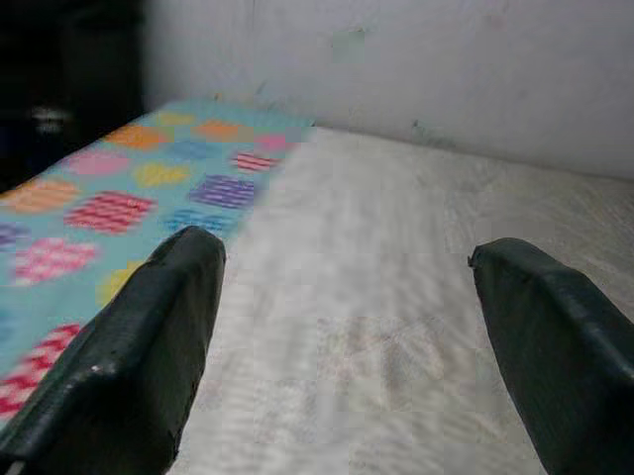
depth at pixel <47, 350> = 0.517 metres
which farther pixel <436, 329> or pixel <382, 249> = pixel <382, 249>
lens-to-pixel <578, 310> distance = 0.067 metres
